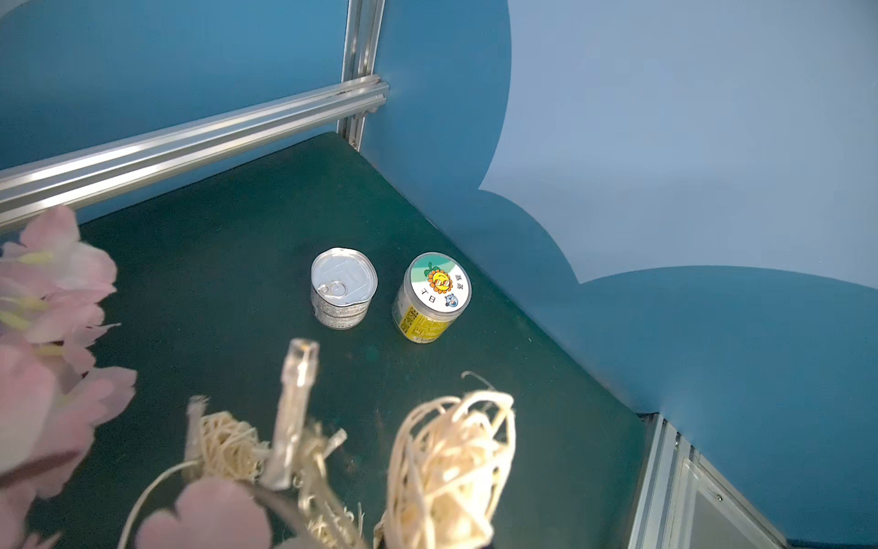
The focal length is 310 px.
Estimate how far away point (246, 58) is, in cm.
36.2
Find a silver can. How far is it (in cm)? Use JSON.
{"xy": [343, 271], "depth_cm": 35.1}
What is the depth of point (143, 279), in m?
0.328
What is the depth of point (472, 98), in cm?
40.7
